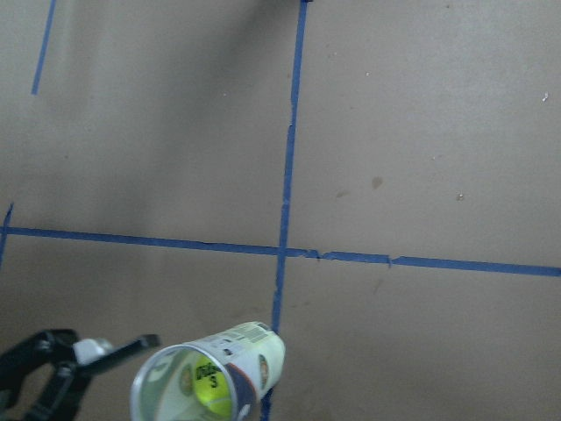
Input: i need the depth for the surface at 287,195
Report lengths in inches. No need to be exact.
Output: Approx. 20 in
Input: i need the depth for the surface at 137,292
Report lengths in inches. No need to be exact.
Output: Approx. 20 in
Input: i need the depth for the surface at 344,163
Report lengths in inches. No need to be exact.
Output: Approx. 20 in
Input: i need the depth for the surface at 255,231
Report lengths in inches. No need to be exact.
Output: Approx. 20 in
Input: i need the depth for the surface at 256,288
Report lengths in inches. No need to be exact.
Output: Approx. 19 in
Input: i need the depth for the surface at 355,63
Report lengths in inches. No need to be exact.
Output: Approx. 20 in
